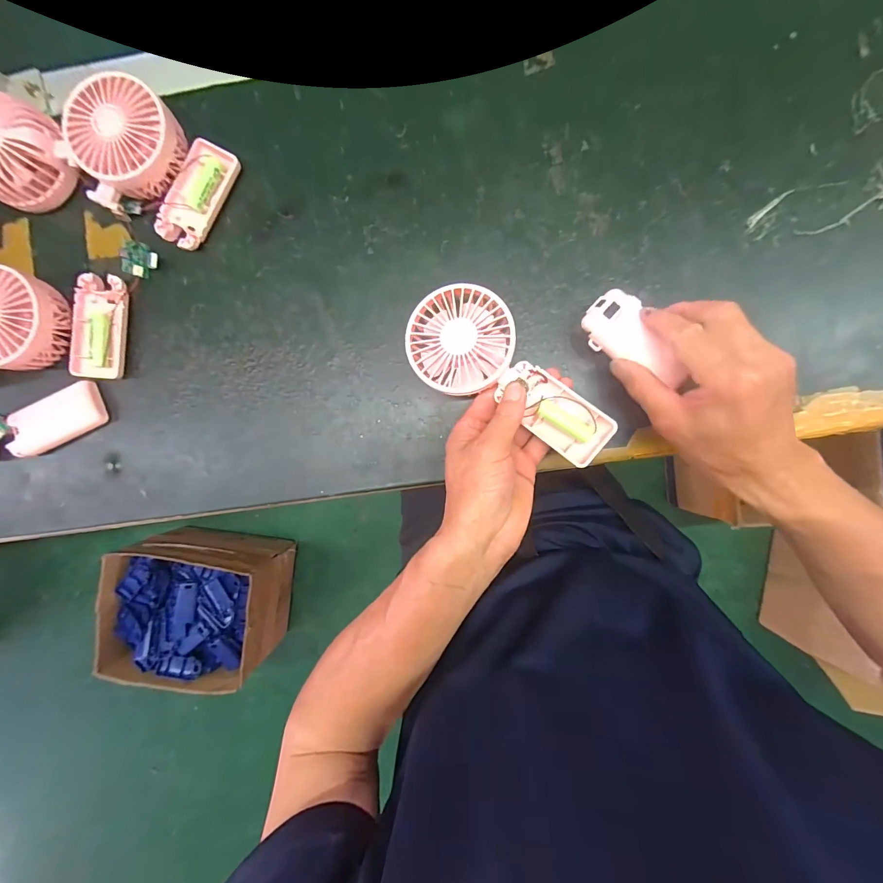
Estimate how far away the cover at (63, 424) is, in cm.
35.4
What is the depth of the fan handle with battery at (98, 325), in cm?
35.7
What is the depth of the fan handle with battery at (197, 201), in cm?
35.5
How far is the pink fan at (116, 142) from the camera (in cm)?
34.0
